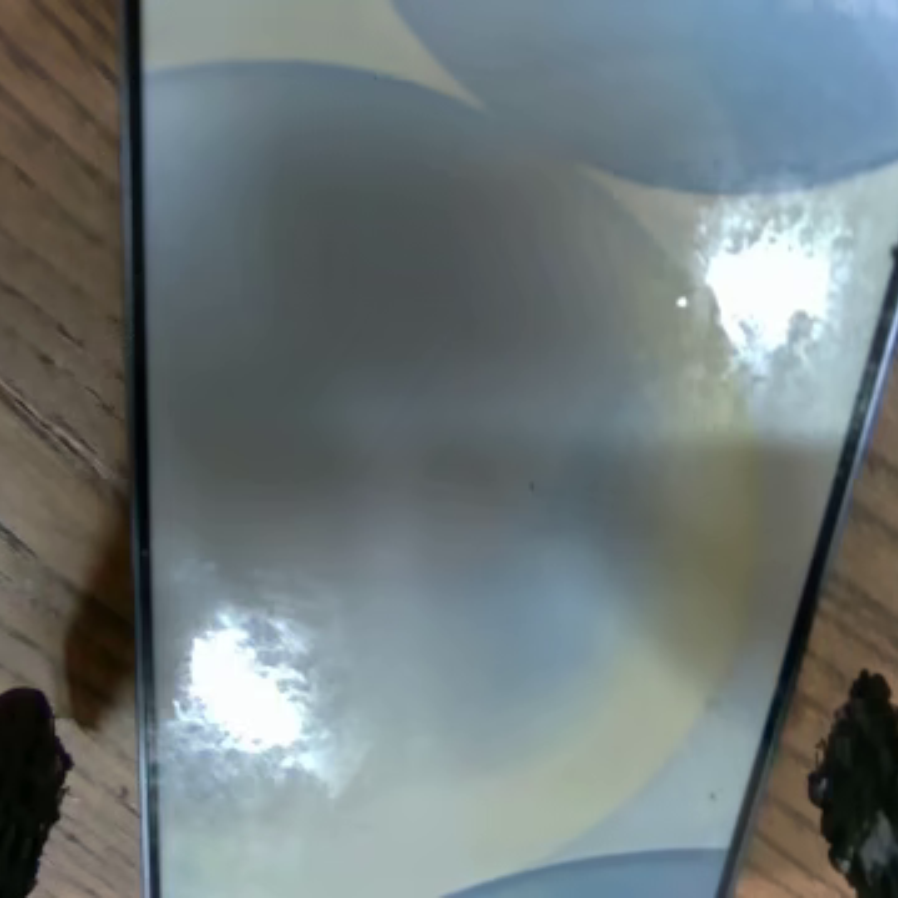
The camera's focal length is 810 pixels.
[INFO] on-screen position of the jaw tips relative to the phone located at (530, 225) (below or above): below
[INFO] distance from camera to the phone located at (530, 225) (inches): 3.3
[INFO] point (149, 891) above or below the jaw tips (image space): below
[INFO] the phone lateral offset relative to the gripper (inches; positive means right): 0.3
